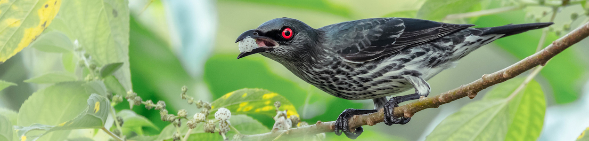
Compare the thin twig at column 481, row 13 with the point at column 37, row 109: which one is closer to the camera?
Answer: The point at column 37, row 109.
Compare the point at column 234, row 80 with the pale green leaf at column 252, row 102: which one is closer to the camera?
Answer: The pale green leaf at column 252, row 102.
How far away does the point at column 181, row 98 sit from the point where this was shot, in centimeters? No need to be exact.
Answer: About 42 centimeters.
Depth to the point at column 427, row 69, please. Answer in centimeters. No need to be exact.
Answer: About 33 centimeters.
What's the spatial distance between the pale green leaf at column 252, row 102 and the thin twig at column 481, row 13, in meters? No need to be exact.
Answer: About 0.17 meters.
